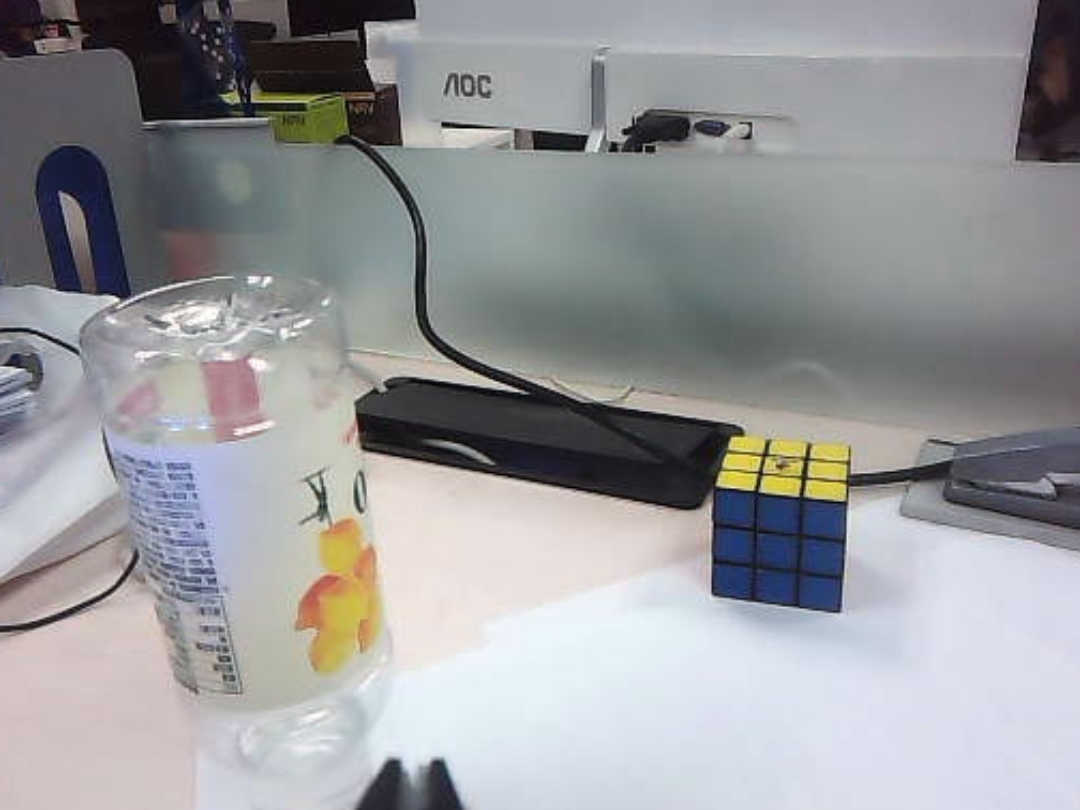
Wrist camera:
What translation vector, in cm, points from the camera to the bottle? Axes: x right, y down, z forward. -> (-6.7, -0.3, 23.3)
